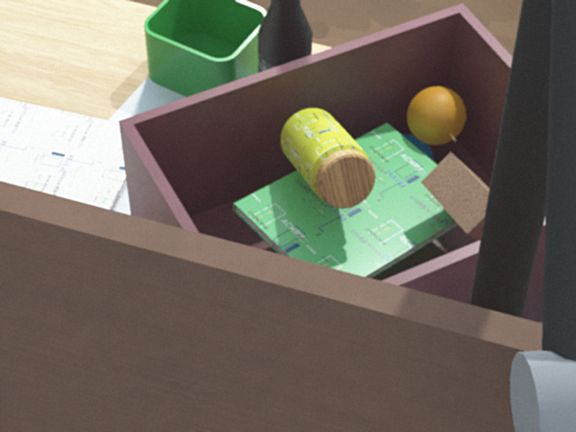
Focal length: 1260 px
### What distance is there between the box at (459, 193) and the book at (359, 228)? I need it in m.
0.11

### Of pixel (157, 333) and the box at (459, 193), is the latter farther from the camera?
Yes.

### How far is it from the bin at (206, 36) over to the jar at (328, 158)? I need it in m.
0.43

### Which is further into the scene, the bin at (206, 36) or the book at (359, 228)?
bin

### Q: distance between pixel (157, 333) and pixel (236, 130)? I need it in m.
0.58

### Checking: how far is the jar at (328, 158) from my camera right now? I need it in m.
1.20

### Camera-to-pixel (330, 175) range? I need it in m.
1.20

